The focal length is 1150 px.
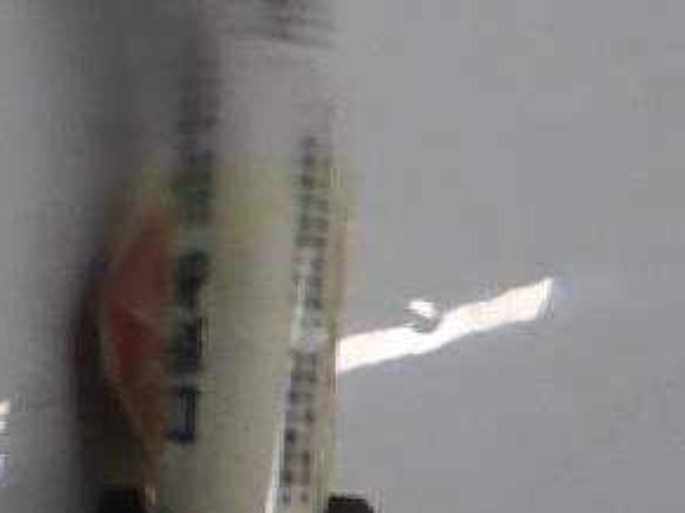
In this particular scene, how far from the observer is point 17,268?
4.85 inches

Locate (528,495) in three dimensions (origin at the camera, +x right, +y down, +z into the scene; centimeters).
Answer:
(2.6, 3.4, 16.7)

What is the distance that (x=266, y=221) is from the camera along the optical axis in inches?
3.90

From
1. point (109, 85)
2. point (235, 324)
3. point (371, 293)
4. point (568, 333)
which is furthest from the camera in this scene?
point (568, 333)

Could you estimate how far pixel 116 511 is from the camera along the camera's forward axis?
4.16 inches

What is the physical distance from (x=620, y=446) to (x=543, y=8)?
0.217ft

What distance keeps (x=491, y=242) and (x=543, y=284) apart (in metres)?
0.011

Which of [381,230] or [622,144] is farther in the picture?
[622,144]

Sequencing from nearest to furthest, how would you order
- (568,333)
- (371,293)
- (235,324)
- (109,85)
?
(235,324) < (109,85) < (371,293) < (568,333)

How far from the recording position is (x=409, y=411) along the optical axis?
0.508 ft

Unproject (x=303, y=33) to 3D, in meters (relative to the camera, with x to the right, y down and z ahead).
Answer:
(-0.005, -0.028, 0.146)

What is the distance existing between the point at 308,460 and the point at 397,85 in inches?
2.75

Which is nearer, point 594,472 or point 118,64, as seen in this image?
point 118,64

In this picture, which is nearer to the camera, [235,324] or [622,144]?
[235,324]

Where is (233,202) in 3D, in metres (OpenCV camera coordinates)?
(-0.009, -0.005, 0.099)

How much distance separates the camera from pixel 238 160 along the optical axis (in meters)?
0.099

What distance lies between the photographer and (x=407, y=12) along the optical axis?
0.520 ft

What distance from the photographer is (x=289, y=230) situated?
0.099m

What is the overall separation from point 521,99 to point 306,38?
0.039 m

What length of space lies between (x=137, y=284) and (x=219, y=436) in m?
0.024

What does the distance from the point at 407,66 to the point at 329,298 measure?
6.3cm

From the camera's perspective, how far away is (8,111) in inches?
4.86

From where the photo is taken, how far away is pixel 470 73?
165 mm
